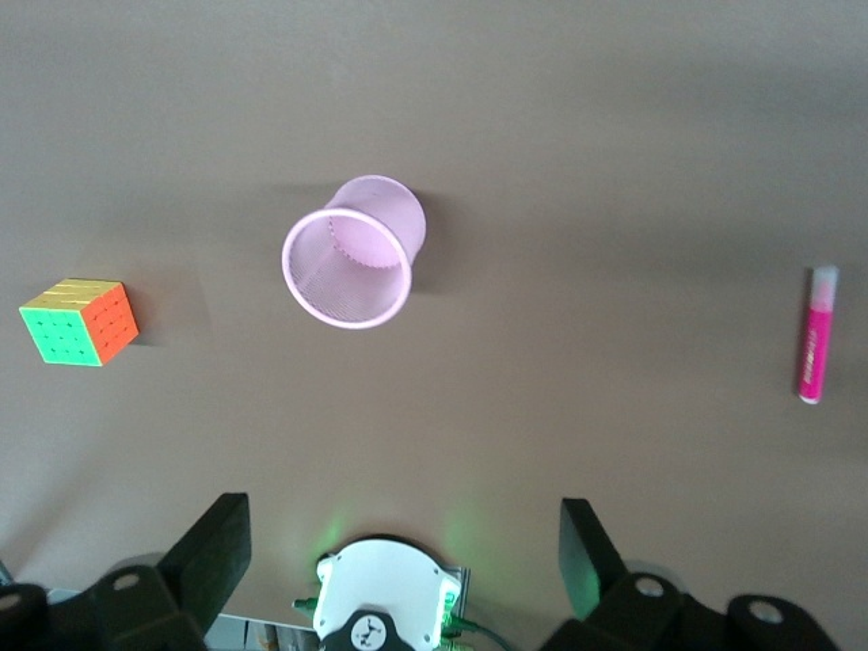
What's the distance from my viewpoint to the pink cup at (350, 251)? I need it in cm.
Estimated at 45.3 cm.
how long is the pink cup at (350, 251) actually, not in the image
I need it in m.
It's about 0.124 m long.
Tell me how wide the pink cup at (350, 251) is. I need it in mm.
Best guess: 84 mm.
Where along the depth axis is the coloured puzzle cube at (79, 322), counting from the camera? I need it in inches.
The camera is 18.2 in from the coloured puzzle cube at (79, 322).
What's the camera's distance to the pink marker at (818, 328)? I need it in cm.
It's 43.1 cm away.
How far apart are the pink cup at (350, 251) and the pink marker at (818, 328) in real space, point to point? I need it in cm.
~39.6 cm
